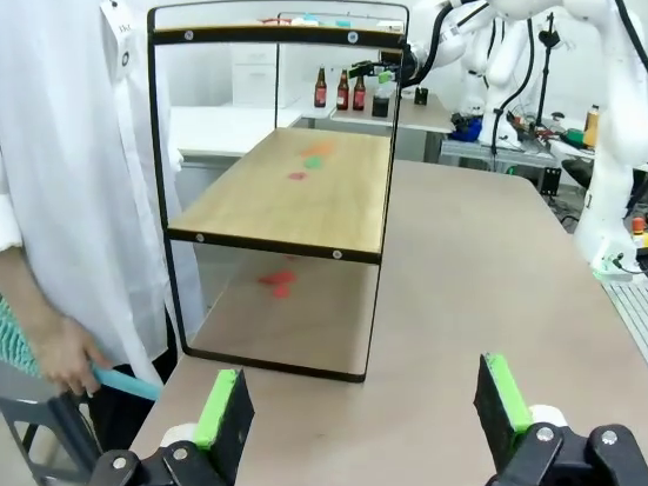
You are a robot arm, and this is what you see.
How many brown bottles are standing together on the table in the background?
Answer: There are three brown bottles.
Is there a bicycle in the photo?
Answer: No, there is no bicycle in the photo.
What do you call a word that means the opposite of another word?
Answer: An antonym
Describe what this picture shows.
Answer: A black-framed shelf unit with wooden boards and small colored pieces stands on a table in a lab, with a person in a white coat beside it and robot arms in the background.
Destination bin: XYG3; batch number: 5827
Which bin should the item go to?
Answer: It should go to bin XYG3.
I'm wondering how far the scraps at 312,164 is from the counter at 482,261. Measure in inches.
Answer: 13.0
